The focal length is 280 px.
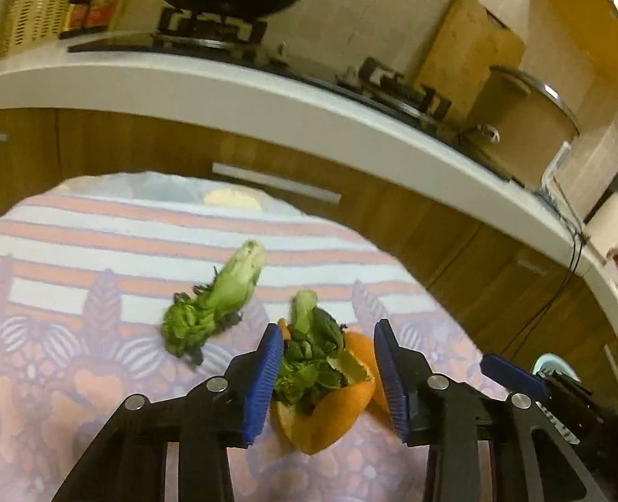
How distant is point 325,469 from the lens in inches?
5.10

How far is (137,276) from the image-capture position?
171 millimetres

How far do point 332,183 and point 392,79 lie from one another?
350 millimetres

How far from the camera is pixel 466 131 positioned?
517 mm

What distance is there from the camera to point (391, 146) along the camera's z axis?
10.60 inches

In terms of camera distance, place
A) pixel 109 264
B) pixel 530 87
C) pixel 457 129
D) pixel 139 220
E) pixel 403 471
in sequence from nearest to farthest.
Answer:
pixel 403 471, pixel 109 264, pixel 139 220, pixel 530 87, pixel 457 129

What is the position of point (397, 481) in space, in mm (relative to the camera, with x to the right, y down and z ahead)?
(54, 149, 132)

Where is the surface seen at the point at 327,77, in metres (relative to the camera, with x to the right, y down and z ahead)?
(0.022, -0.241, 0.340)

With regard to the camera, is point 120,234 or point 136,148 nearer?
point 120,234

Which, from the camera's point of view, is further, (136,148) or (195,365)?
(136,148)

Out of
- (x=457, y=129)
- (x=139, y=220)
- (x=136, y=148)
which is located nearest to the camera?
(x=139, y=220)

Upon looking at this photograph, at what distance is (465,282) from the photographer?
18.11 inches

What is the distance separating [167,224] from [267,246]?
8.7cm

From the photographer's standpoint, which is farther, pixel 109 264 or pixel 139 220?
pixel 139 220

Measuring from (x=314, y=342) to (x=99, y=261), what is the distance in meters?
0.161

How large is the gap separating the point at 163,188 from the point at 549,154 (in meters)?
0.691

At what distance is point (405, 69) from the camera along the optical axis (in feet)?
2.246

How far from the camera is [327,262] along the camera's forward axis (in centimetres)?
24.8

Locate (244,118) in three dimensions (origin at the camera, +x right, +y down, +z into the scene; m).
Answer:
(-0.062, -0.124, 0.243)

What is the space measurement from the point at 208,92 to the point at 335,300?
0.714ft

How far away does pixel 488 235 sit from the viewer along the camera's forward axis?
37.9 centimetres

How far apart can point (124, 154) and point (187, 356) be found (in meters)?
0.247

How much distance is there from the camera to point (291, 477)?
12.1cm
